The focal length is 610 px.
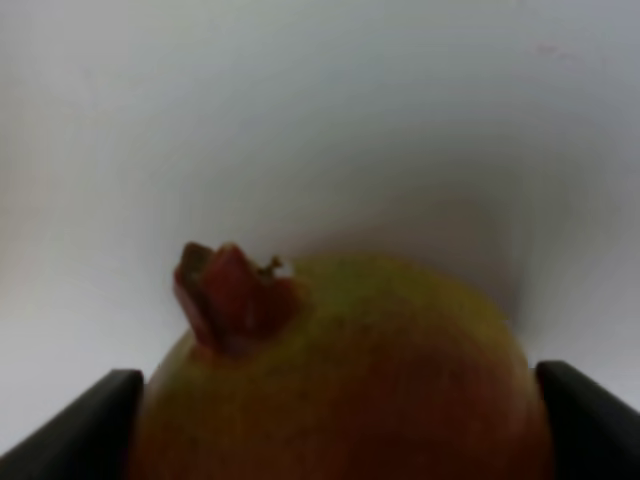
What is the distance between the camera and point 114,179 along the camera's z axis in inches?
5.38

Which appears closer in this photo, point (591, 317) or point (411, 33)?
point (411, 33)

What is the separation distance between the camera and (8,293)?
0.16m

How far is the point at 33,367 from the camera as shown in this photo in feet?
0.56

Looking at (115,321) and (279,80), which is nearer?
(279,80)

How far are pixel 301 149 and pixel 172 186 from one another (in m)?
0.03

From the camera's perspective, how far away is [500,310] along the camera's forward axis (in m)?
0.15

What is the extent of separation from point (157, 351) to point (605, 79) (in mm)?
124

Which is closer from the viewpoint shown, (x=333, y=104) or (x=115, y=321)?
(x=333, y=104)

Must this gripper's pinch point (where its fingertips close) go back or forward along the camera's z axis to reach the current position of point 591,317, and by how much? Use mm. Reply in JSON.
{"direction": "forward", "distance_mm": 28}

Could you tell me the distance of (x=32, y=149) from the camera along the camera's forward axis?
0.443 ft

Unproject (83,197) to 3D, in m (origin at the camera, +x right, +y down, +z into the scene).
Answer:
(-0.055, -0.010, 0.140)

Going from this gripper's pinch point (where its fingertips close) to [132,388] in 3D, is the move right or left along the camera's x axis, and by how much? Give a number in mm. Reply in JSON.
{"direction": "left", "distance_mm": 37}

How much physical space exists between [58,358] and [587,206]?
0.14 m

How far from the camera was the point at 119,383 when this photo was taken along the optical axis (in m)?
0.11

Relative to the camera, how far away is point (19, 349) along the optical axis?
168mm

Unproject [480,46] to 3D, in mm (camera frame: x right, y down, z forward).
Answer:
(30, -38, 118)

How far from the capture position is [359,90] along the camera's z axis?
4.87 inches

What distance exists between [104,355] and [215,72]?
0.280 ft

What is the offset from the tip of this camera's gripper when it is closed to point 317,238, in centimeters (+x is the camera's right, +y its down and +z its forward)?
(-0.4, -3.1, 2.1)

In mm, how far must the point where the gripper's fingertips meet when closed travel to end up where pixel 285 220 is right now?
41

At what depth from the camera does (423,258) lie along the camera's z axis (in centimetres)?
14.3

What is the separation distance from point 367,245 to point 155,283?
5.3 centimetres

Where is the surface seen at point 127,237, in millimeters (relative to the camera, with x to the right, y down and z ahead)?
(-46, -1, 145)
